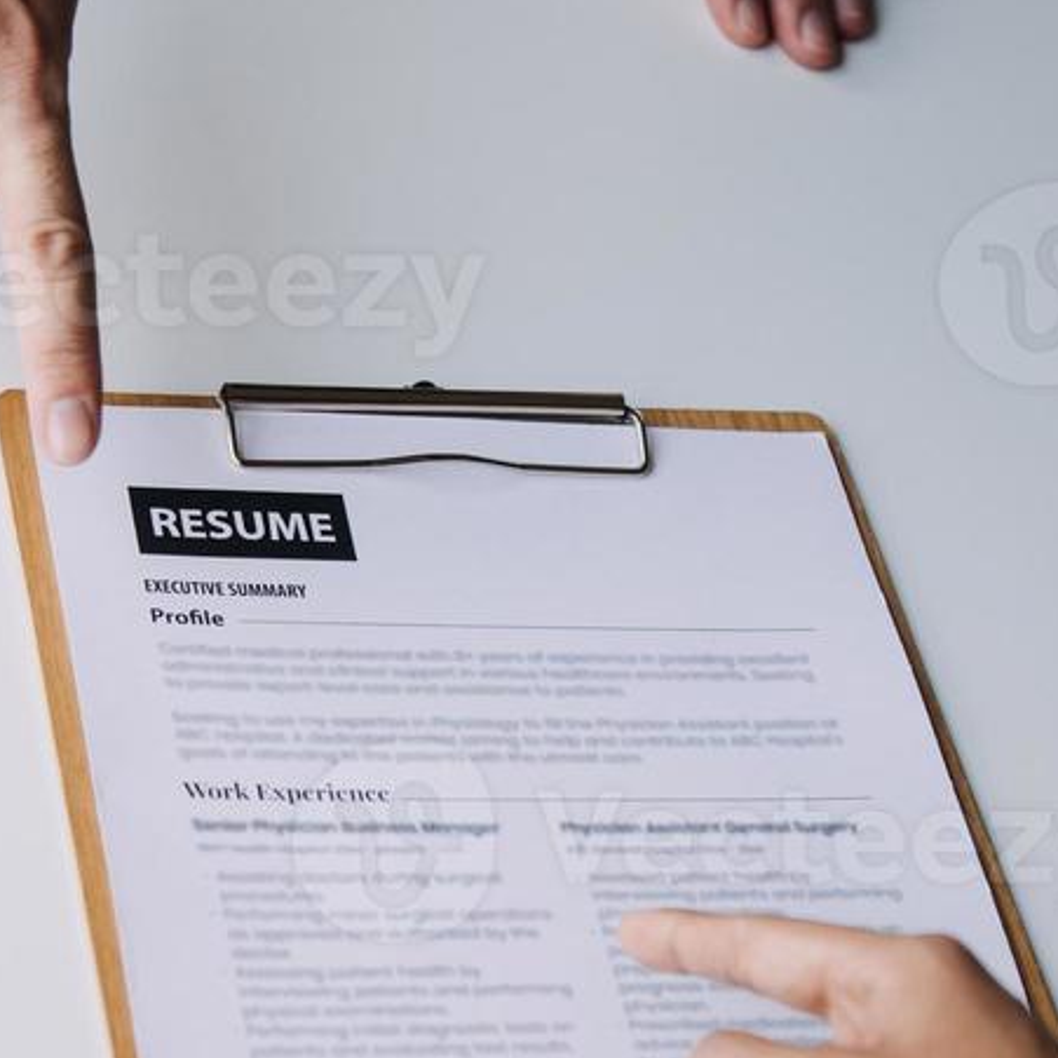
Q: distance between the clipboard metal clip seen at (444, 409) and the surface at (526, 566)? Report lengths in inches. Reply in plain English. The estimated distance from the surface at (526, 566) to the clipboard metal clip seen at (444, 409) is 2.1 in.
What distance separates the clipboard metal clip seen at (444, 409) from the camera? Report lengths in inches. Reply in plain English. The clipboard metal clip seen at (444, 409) appears at a camera distance of 32.2 in.
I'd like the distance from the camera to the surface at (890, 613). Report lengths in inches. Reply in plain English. Measured from the camera, the surface at (890, 613) is 32.1 in away.
